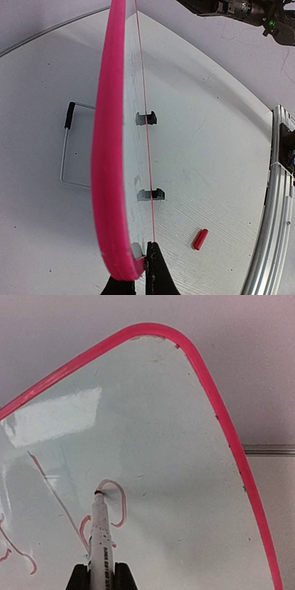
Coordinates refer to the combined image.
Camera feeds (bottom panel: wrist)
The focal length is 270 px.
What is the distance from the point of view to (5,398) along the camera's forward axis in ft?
2.244

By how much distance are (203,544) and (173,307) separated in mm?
280

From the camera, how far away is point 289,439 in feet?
1.221

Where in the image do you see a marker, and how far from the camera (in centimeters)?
[101,539], 10.5 centimeters

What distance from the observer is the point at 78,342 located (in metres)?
0.417

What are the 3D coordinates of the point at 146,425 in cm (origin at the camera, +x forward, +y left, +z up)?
(12.5, 0.1, 0.8)

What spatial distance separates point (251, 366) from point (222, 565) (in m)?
0.261

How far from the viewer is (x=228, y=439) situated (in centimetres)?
12.3

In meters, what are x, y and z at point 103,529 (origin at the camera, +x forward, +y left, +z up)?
(0.112, 0.019, -0.039)

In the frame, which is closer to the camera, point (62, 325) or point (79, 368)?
point (79, 368)

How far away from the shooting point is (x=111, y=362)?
4.59 inches

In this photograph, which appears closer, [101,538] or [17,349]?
[101,538]

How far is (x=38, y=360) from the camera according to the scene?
0.496 metres

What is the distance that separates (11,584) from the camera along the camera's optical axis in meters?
0.171

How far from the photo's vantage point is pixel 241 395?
0.362 metres

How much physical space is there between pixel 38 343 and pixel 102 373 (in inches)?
16.37

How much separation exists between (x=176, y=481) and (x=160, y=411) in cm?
3.6

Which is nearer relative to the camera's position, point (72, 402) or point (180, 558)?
point (72, 402)
